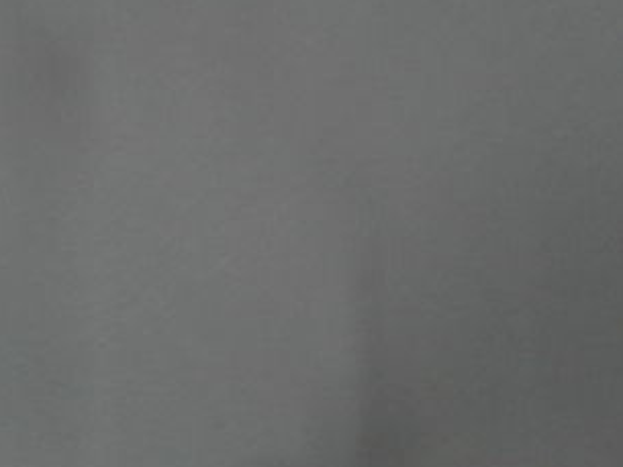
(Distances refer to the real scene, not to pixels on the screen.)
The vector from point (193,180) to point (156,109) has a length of 18 mm.
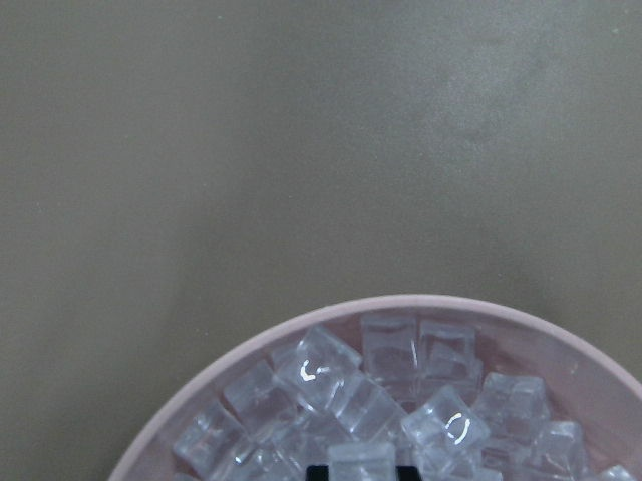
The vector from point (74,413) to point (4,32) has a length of 192 mm.
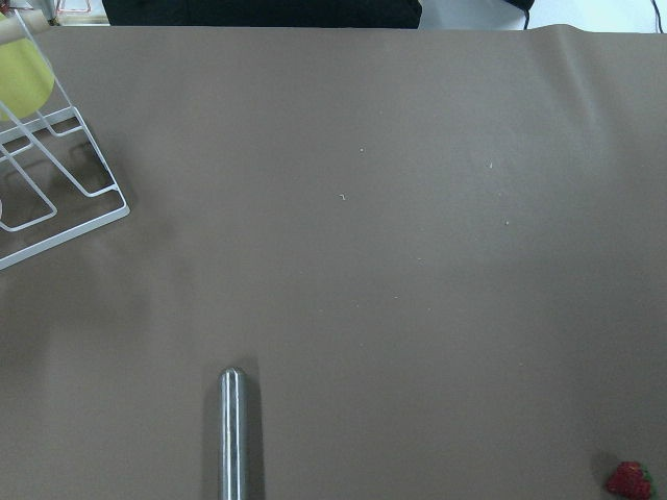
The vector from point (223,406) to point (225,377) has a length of 24 mm.
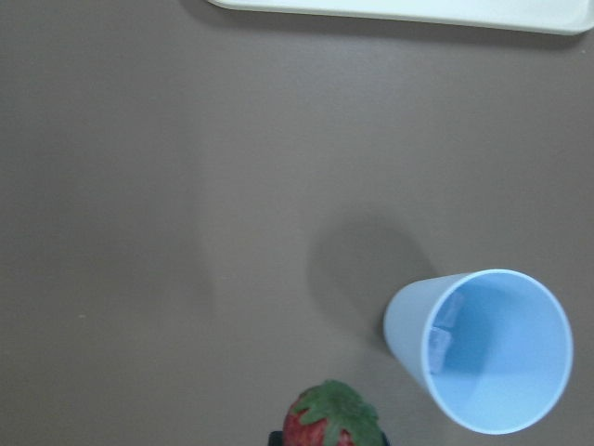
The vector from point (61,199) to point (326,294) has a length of 171 mm.
